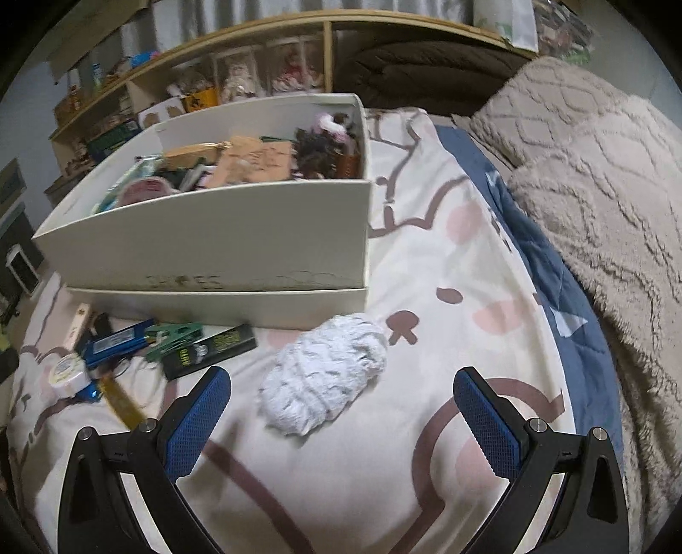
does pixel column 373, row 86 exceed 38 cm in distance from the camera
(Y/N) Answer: Y
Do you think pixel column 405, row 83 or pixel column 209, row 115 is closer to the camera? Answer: That would be pixel column 209, row 115.
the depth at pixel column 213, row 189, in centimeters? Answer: 10.3 cm from the camera.
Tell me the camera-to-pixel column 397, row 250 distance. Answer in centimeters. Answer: Roughly 23.0 cm.
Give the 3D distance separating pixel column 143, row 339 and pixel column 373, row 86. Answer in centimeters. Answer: Around 69.2 cm.
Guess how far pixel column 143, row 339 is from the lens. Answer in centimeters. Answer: It's roughly 16.7 cm from the lens.
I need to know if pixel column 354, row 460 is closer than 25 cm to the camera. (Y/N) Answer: Y
